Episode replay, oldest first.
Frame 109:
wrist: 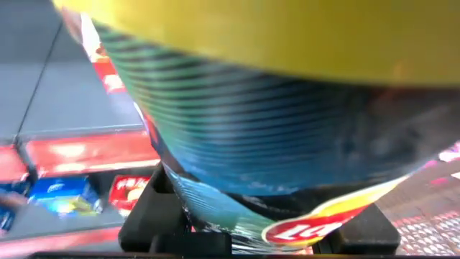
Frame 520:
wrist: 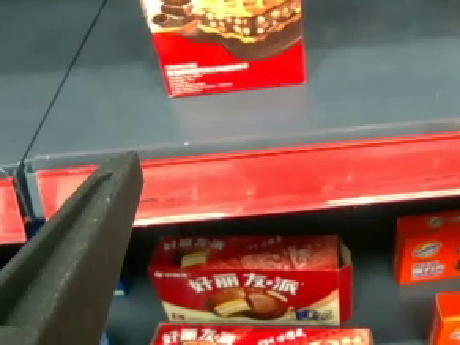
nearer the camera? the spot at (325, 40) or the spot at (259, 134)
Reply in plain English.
the spot at (259, 134)
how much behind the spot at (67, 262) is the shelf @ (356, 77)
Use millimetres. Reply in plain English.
The shelf @ (356, 77) is farther by 265 millimeters.
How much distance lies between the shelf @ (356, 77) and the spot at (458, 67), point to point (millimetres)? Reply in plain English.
roughly 75 millimeters
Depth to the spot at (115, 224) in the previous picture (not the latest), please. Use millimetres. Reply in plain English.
578 millimeters from the camera.
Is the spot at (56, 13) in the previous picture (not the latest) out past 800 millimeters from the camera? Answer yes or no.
no
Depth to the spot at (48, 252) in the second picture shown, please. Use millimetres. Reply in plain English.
Roughly 95 millimeters.
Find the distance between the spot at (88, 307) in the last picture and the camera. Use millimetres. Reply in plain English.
That's 96 millimeters.
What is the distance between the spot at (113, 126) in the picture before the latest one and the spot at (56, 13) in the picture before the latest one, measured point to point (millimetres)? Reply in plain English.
Roughly 257 millimeters.
